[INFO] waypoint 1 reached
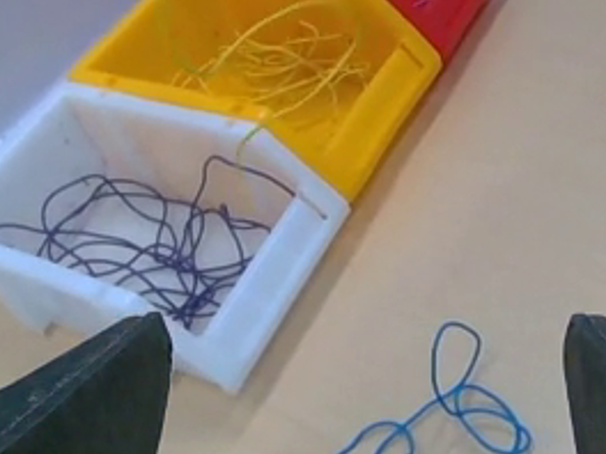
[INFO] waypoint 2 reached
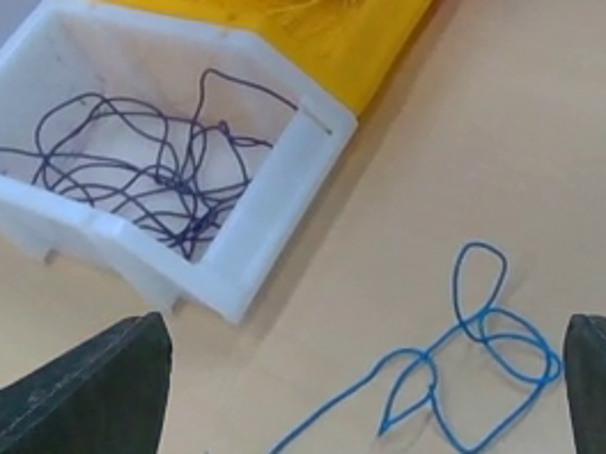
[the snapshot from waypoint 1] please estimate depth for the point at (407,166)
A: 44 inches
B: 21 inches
B

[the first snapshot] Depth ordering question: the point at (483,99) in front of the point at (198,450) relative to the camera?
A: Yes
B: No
B

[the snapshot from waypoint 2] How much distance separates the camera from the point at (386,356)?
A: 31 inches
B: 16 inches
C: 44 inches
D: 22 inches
B

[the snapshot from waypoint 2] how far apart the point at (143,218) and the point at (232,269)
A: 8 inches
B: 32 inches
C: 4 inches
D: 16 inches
C

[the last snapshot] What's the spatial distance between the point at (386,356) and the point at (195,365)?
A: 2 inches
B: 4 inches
B

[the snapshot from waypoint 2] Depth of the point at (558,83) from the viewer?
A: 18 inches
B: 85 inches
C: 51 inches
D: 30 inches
A

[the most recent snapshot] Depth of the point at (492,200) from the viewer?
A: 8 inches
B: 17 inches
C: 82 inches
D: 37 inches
B

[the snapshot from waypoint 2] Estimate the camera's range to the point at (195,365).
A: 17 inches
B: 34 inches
A

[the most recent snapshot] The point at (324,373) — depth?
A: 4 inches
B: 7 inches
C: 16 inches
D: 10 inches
C

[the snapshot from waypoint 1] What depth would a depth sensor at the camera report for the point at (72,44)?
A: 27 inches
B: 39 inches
A

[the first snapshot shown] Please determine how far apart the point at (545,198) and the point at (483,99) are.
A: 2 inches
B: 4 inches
B

